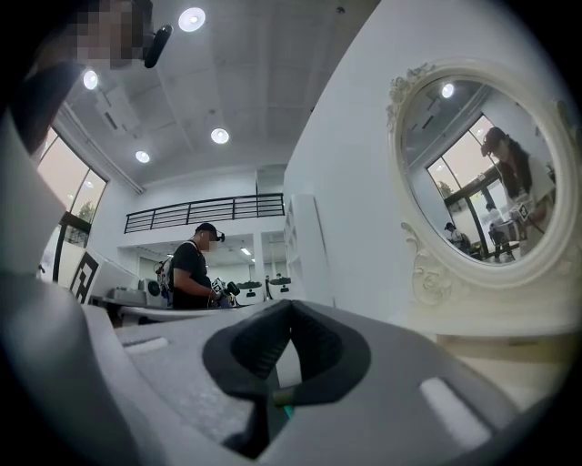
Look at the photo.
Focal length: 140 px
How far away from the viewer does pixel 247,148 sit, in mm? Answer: 4246 millimeters
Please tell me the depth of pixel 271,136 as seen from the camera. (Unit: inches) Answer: 167.6 inches
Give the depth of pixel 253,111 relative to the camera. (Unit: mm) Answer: 3364 millimeters
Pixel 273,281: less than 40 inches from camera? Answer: no
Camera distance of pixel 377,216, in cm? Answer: 61.7 centimeters
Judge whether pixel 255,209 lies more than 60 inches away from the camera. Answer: yes
